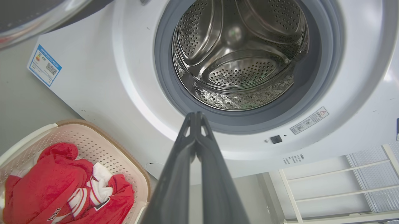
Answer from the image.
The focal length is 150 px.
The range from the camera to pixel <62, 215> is 0.332 metres.
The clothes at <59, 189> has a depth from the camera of 0.313 metres.
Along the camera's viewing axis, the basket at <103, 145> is 0.399 metres out.
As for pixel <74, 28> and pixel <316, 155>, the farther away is pixel <316, 155>.
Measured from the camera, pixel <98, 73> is 0.355 metres away.
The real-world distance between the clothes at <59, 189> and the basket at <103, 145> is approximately 0.123 metres.
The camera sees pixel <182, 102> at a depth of 0.383 metres.
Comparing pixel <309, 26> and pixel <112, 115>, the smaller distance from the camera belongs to pixel <309, 26>.
